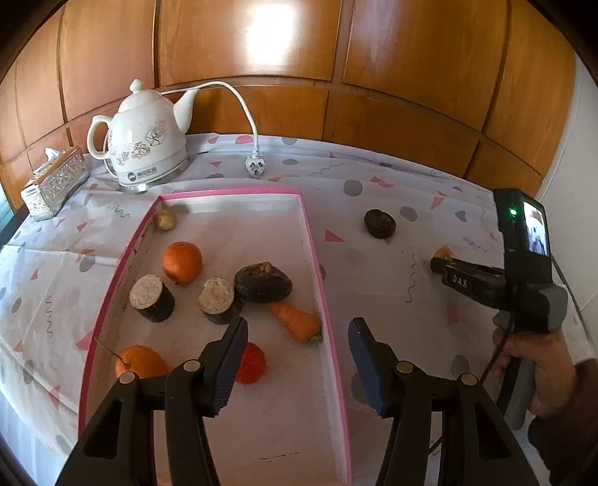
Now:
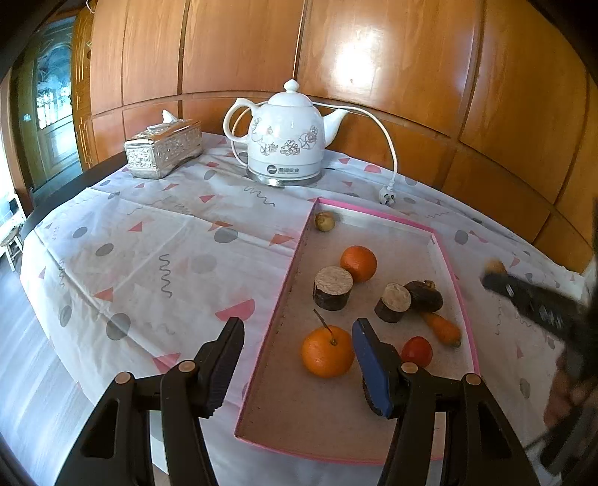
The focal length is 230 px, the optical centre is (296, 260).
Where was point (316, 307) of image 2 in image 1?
[144, 321]
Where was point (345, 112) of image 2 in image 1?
[194, 93]
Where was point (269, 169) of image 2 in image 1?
[130, 177]
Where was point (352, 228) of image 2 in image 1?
[203, 217]
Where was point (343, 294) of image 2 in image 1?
[152, 306]
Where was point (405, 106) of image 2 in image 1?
[272, 63]
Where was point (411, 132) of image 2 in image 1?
[284, 88]
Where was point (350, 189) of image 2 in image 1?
[216, 169]
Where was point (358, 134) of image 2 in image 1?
[225, 108]
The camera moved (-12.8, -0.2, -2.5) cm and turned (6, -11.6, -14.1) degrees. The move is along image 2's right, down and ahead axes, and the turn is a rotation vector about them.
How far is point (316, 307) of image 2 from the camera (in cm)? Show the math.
In image 1: (144, 321)
Lens distortion: too large to triangulate
Estimated depth ≈ 21.1 cm
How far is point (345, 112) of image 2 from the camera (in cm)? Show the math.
In image 1: (194, 93)
Lens distortion: too large to triangulate
Estimated depth ≈ 35.5 cm
